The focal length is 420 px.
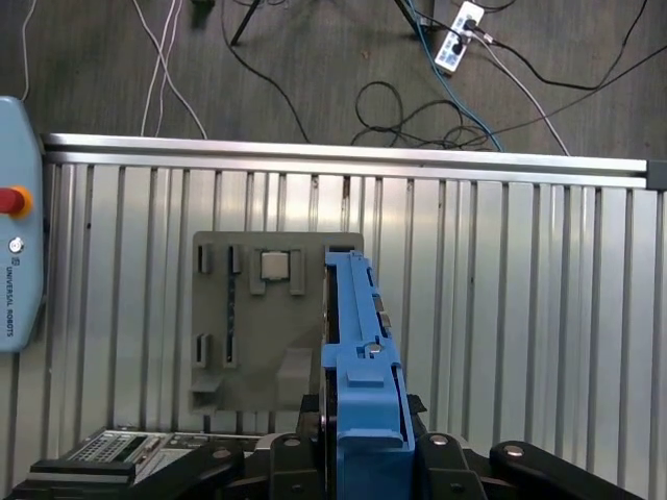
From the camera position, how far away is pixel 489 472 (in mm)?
114

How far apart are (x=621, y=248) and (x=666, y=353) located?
5.66 inches

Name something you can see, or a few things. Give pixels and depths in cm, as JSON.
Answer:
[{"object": "disk", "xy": [377, 348], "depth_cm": 15.2}, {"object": "grey fixture plate", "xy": [235, 314], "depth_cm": 50.1}]

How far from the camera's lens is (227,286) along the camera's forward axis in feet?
1.616

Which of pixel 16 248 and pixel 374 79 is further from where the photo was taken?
pixel 374 79

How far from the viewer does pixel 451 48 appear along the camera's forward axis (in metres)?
1.353

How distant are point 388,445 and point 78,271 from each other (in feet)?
1.689

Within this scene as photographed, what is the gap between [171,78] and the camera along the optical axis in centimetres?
136.7

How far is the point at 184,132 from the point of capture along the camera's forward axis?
136.3 centimetres

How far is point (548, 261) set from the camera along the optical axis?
51.7 centimetres

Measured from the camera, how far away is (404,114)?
54.02 inches

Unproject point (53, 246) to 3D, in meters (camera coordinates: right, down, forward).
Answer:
(-0.346, -0.010, 0.512)

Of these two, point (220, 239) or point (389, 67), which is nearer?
point (220, 239)

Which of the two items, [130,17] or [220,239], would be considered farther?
[130,17]

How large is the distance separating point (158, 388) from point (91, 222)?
22.3cm

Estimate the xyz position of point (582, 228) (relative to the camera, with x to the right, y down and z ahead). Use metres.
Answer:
(0.319, -0.033, 0.521)

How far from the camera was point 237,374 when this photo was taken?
1.635 feet

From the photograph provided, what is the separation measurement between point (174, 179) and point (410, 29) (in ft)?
3.866
